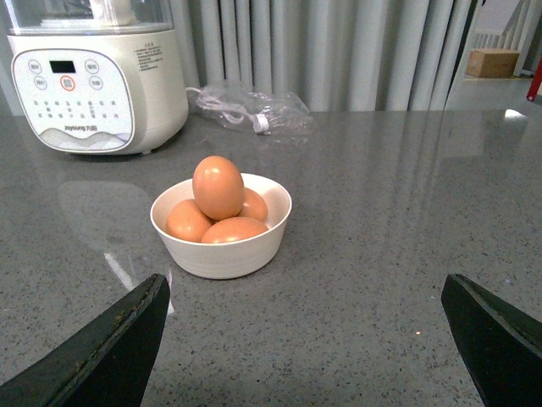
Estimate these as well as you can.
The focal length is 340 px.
**distance from the egg at x=218, y=187 to the white bowl at x=224, y=249? (in metres)**
roughly 0.051 metres

**Is it the white bowl at x=224, y=249 or the surface at x=107, y=91 that's closer to the camera?**
That would be the white bowl at x=224, y=249.

**Estimate, in the real 3D scene, the distance from the surface at x=70, y=108 to the surface at x=468, y=23. (in metres)**
Estimated: 0.704 metres.

**The surface at x=269, y=53 is how far from the camera? (in metres)**
Maybe 0.672 metres.

